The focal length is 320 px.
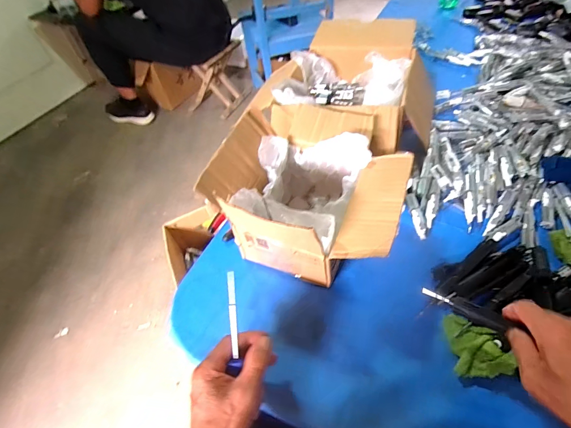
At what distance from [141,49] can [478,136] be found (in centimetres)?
157.4

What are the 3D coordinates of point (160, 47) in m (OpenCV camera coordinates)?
(-0.592, -0.801, 1.632)

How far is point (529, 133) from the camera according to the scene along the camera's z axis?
0.606 m

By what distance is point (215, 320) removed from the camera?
49.7cm

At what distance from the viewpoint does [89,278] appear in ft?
4.400

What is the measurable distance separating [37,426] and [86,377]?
15.3 cm

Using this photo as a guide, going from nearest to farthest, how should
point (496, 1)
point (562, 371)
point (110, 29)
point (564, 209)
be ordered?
point (562, 371) < point (564, 209) < point (496, 1) < point (110, 29)

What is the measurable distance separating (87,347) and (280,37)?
4.721 feet

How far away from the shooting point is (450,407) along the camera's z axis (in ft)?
1.208

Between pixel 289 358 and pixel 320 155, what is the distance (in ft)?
1.039

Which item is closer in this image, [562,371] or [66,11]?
[562,371]

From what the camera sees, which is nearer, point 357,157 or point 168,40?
point 357,157

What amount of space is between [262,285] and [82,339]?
3.262ft

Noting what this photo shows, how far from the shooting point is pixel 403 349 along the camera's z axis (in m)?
0.422

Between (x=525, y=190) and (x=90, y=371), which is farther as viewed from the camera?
(x=90, y=371)

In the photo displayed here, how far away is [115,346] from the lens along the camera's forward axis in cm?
116.6

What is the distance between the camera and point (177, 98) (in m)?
1.947

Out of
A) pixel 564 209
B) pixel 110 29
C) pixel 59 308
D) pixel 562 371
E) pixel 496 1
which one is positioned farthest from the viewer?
pixel 110 29

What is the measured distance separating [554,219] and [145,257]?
4.368ft

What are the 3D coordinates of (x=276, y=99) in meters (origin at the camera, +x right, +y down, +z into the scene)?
(-0.014, -0.223, 0.635)

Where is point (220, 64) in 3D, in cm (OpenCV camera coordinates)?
(-34.4, -81.6, 180.4)

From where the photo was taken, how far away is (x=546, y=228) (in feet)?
1.609

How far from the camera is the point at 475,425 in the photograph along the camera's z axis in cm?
35.5
